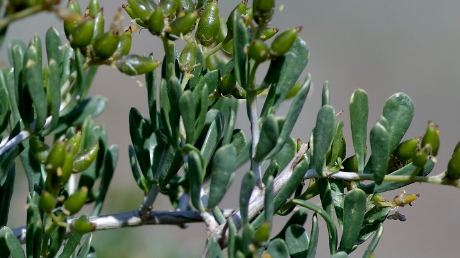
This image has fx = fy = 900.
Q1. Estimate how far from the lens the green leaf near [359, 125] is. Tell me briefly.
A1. From the viewpoint of this photo, the green leaf near [359, 125] is 20 cm away.

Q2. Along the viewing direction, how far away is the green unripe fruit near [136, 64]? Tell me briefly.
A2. The camera is separated from the green unripe fruit near [136, 64] by 18 cm.

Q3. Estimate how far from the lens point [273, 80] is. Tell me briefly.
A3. From the viewpoint of this photo, point [273, 80] is 19 cm away.

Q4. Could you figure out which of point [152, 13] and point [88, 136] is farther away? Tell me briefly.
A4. Of the pair point [152, 13] and point [88, 136], the one farther out is point [88, 136].

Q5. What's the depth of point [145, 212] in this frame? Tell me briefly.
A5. Point [145, 212] sits 21 cm from the camera.

